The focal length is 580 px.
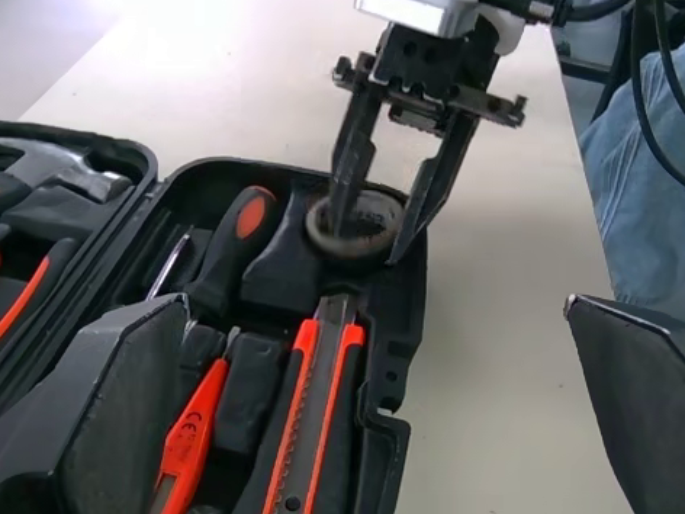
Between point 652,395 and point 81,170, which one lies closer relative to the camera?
point 652,395

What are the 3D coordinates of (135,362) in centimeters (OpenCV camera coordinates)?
(-2.8, 1.4, 7.6)

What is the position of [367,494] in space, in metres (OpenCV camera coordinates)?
(0.008, 0.081, 0.190)

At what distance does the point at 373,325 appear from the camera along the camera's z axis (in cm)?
24.4

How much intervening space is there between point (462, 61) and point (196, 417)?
171 mm

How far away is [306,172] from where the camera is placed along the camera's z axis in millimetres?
315

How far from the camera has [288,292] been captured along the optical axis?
0.855 ft

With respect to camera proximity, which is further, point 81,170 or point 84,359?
point 81,170

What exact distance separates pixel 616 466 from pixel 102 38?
0.52m

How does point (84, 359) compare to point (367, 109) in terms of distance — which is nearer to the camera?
point (84, 359)

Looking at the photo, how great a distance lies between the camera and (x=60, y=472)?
57 mm

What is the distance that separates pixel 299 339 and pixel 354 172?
0.08 meters

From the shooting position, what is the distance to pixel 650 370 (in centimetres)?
7.7

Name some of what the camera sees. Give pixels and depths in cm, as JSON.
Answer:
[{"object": "small black tape roll", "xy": [354, 224], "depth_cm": 28.5}, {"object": "orange-black utility knife", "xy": [309, 469], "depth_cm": 19.7}, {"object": "black-and-orange-handled screwdriver", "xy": [232, 244], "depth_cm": 27.2}]

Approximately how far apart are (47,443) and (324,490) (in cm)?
14.8

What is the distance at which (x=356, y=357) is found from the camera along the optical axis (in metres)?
0.23

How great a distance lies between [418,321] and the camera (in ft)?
0.80

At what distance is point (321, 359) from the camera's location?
0.768 feet
